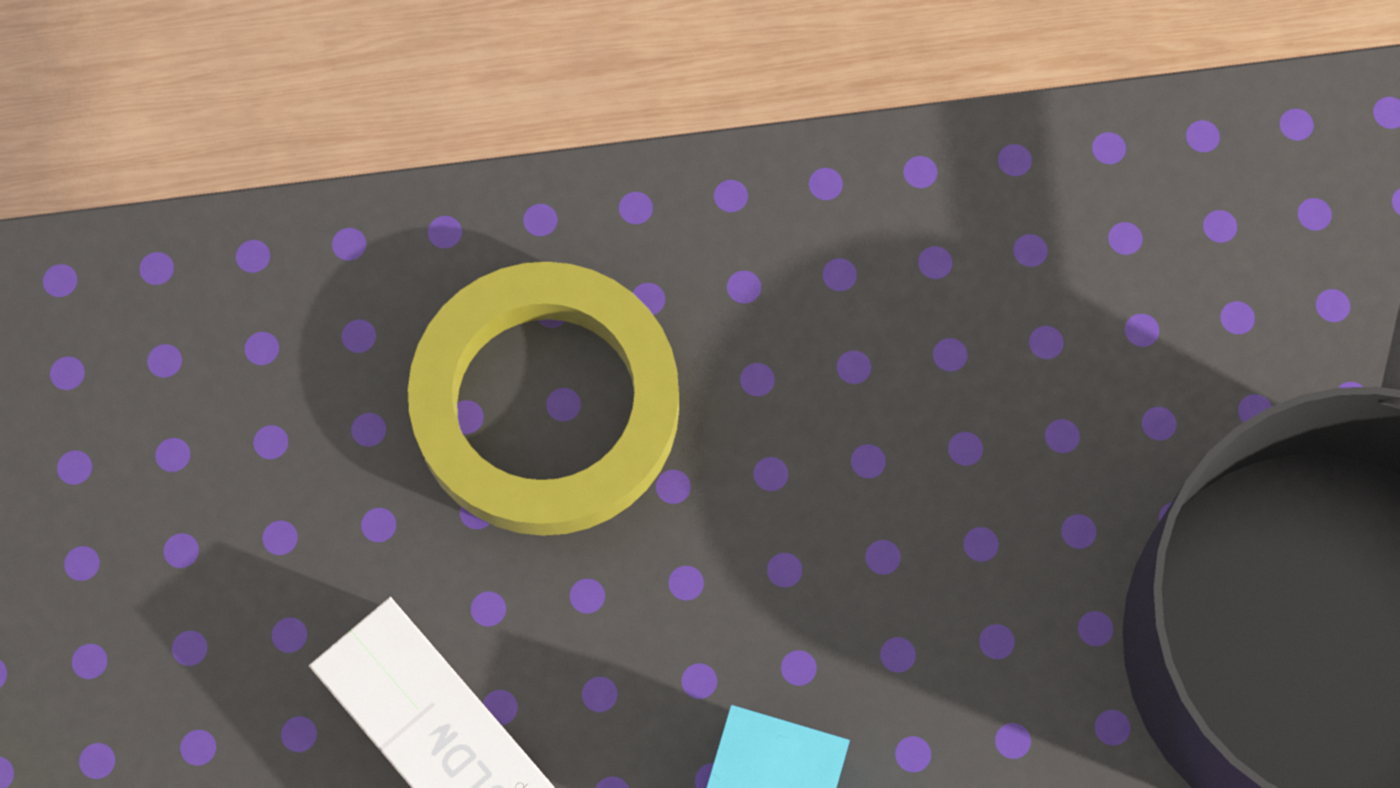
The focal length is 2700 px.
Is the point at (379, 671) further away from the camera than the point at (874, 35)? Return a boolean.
False
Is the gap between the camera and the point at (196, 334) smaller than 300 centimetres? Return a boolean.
True
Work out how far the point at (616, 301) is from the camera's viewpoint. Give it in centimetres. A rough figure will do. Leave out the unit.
113
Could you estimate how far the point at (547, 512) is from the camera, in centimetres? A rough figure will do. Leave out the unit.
111
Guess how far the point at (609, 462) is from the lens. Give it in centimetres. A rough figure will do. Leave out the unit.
111
